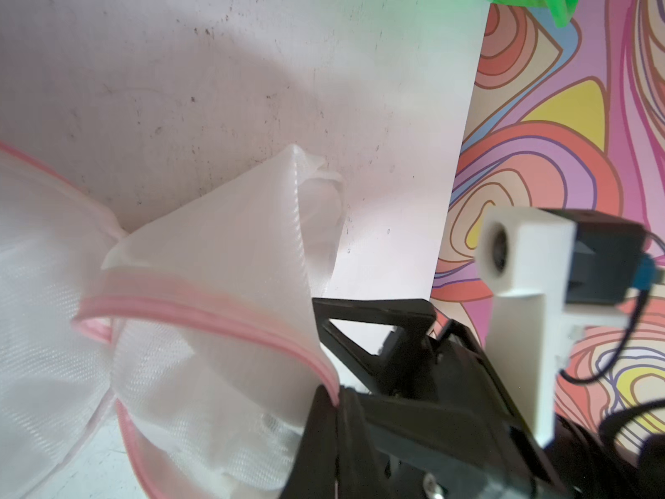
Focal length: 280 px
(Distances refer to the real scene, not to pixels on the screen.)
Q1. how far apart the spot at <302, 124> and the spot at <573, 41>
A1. approx. 462 millimetres

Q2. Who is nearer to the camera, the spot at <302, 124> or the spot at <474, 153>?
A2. the spot at <302, 124>

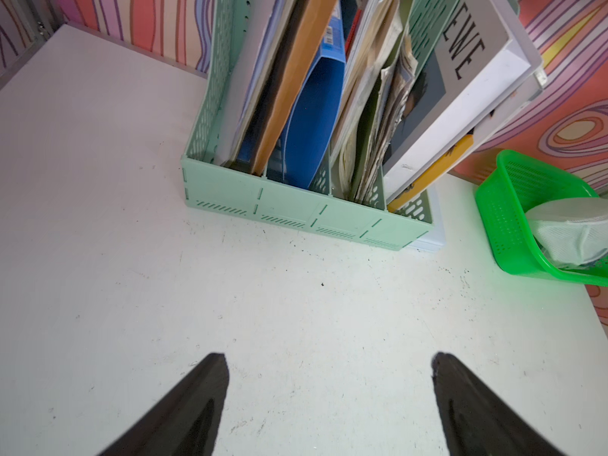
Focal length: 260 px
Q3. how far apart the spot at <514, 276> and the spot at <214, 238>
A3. approx. 574 millimetres

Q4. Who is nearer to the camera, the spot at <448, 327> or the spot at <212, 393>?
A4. the spot at <212, 393>

